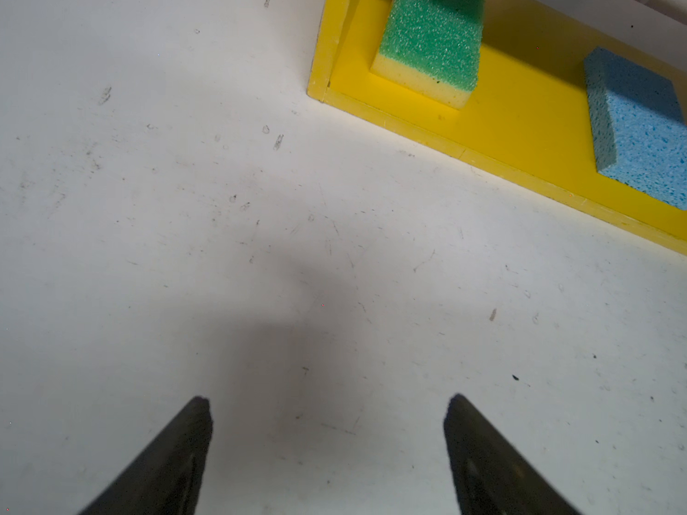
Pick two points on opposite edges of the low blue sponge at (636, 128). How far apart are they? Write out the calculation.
Real size ≈ 12.4 cm
Edge pixels: (615, 54), (657, 199)
Size in pixels = √((657 - 615)² + (199 - 54)²) = 151 px
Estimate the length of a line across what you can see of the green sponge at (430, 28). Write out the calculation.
Real size ≈ 6.6 cm
Edge pixels: (389, 16), (479, 44)
Size in pixels = √((479 - 389)² + (44 - 16)²) = 94 px
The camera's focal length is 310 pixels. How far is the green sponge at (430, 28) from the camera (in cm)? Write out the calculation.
Distance from the camera = focal length × real size / size in pixels = 310 × 6.6 / 94 = 21.8 cm
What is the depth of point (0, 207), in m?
0.144
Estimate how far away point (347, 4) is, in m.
0.154
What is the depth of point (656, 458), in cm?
17.0
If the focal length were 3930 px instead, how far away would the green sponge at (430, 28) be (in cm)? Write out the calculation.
Distance from the camera = focal length × real size / size in pixels = 3930 × 6.6 / 94 = 275.9 cm
